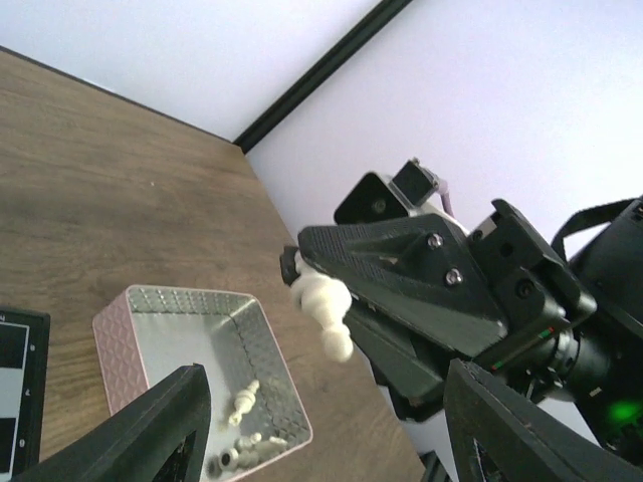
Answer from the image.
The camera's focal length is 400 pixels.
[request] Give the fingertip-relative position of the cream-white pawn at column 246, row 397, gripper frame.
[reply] 8.1 centimeters to the left; 23.6 centimeters down; 22.3 centimeters forward.
